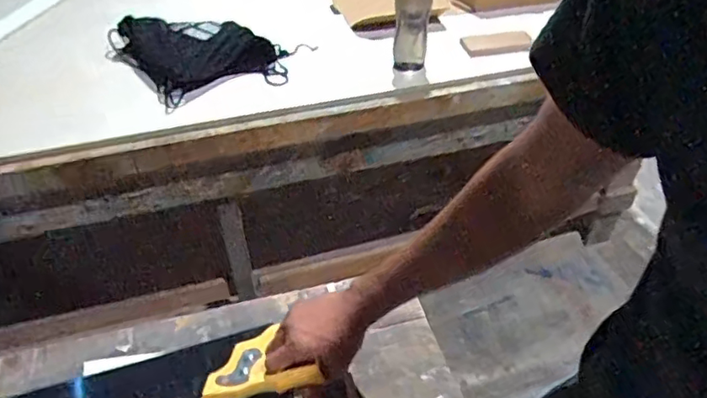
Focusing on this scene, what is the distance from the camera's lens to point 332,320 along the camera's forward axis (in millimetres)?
639

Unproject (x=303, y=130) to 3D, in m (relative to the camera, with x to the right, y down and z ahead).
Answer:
(-0.105, -0.144, 1.198)

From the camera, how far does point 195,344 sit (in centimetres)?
73.5

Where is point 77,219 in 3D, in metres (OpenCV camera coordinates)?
(-0.598, 0.044, 1.222)

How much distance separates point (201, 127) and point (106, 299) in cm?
61.6

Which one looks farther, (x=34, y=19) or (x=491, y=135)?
(x=34, y=19)

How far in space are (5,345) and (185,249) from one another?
1.867 feet

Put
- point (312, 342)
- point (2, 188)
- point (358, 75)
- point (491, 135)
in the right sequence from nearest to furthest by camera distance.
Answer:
point (312, 342), point (2, 188), point (491, 135), point (358, 75)

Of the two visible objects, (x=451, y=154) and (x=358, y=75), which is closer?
(x=451, y=154)

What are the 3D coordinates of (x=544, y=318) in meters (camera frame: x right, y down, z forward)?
(0.558, 0.348, 1.673)

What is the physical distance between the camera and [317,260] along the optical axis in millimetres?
1601

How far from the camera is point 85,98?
140.6 cm

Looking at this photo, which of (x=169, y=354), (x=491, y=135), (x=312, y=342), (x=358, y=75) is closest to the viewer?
(x=312, y=342)

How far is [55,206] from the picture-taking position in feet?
3.867

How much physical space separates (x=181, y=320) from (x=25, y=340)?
38.65 inches

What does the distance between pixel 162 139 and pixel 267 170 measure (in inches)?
9.55

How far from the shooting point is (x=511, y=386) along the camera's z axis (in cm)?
156.9

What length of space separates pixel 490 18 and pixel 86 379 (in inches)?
47.83

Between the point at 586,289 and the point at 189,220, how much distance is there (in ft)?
3.887

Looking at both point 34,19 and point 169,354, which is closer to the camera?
point 169,354

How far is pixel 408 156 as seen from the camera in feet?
4.596

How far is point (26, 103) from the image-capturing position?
137.4 centimetres

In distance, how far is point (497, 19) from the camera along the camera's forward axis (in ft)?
4.715
